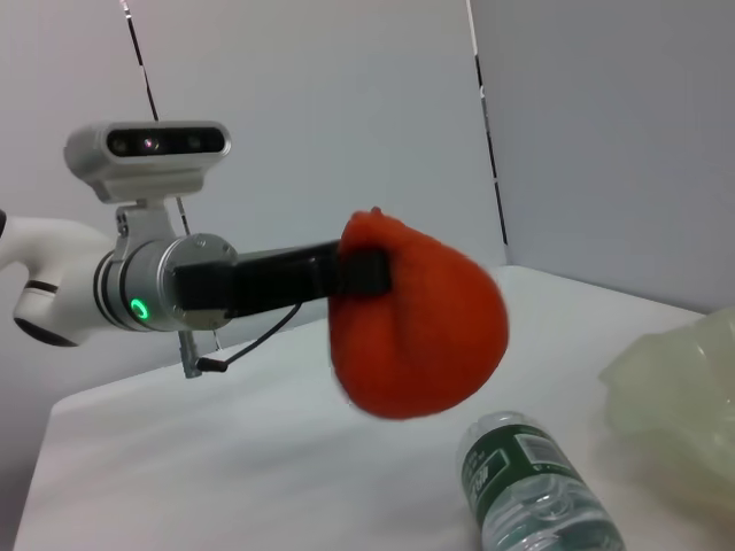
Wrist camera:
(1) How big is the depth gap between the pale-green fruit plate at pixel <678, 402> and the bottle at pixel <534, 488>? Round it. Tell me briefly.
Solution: Around 12 centimeters deeper.
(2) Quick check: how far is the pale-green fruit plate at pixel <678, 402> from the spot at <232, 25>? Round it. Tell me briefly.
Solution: They're about 62 centimeters apart.
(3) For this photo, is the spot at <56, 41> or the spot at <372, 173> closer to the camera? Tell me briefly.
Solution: Should be the spot at <56, 41>.
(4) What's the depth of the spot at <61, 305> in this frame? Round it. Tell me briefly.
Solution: The spot at <61, 305> sits about 44 centimeters away.
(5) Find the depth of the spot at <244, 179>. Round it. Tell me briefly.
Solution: Roughly 84 centimeters.
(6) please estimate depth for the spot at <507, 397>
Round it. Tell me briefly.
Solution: Close to 56 centimeters.
